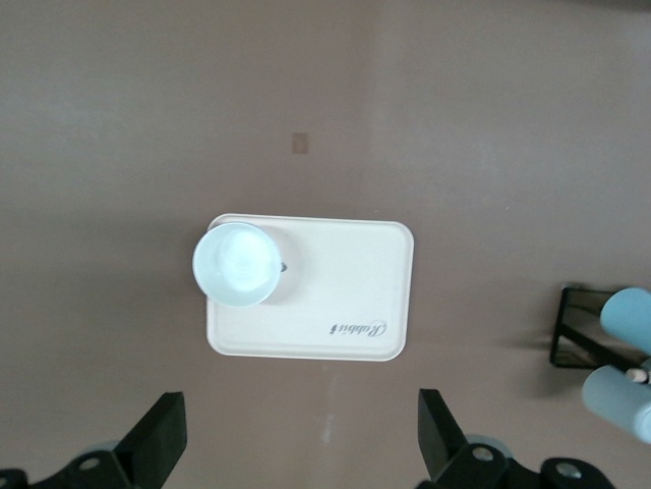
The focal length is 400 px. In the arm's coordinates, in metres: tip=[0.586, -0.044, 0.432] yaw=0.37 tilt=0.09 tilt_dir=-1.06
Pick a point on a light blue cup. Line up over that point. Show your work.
Light blue cup: pixel (238, 265)
Going straight down, the gripper lands at: (317, 238)
Gap right in the picture: about -0.118 m
Gap up in the picture: about -0.035 m
Picture right, in the arm's axes = (cos(yaw), sin(yaw)) = (cos(0.37), sin(0.37)) = (0.932, 0.362)
Picture up, in the arm's axes = (-sin(yaw), cos(yaw)) = (-0.362, 0.932)
Move = gap right * picture right + gap up * picture up = -0.118 * (0.932, 0.362) + (-0.035) * (-0.362, 0.932) = (-0.097, -0.075) m
Target = tip + move = (0.586, -0.044) + (-0.097, -0.075) = (0.489, -0.119) m
Length of the move = sqrt((-0.097)^2 + (-0.075)^2) = 0.123 m
Already lined up (within 0.02 m)? 0.123 >= 0.02, so no
